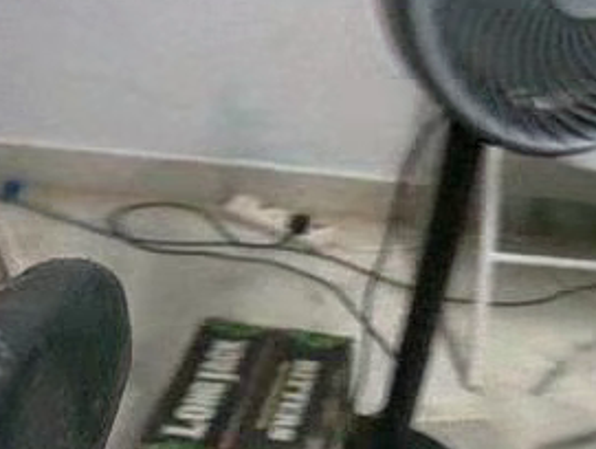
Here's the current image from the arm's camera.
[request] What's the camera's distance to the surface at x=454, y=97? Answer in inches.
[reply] Approx. 23.6 in.
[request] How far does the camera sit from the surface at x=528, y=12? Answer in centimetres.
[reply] Approx. 59.8 cm.
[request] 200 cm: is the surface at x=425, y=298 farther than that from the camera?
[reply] No.
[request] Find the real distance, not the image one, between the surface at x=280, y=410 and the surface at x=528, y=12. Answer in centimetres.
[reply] Approx. 50.6 cm.
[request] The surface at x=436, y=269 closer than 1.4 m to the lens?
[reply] Yes.
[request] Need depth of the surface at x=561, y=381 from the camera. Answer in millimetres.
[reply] Approx. 1240 mm.
